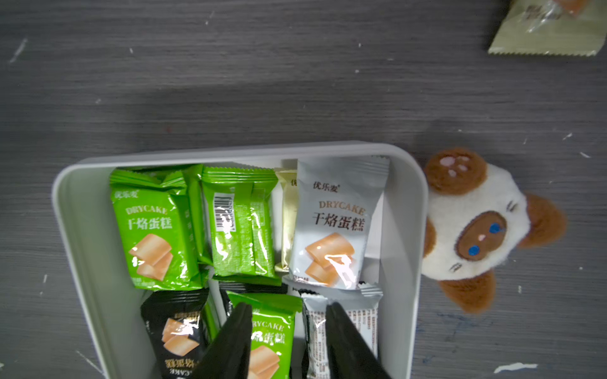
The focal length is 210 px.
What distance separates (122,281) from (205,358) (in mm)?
107

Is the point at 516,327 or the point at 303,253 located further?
the point at 516,327

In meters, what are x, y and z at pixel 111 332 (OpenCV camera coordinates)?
(-0.110, 0.080, 0.128)

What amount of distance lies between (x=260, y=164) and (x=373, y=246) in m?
0.101

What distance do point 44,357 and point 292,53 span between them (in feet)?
1.199

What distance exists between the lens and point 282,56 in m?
0.140

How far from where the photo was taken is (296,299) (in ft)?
0.510

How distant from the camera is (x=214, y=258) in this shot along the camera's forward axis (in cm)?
15.4

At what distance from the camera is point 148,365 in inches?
5.95

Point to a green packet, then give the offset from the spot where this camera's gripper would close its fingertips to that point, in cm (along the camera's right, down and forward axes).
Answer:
(272, 341), offset (-1.6, 4.6, 5.1)

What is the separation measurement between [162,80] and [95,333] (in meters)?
0.151

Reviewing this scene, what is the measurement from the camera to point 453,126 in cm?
14.2

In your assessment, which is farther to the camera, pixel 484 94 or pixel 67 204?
pixel 484 94

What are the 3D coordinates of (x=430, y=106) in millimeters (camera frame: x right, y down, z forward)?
(89, -51, 140)

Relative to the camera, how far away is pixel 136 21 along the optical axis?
14.2cm

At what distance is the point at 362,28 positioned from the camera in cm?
13.3

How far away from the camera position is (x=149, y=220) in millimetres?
135

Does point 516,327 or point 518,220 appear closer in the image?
point 518,220
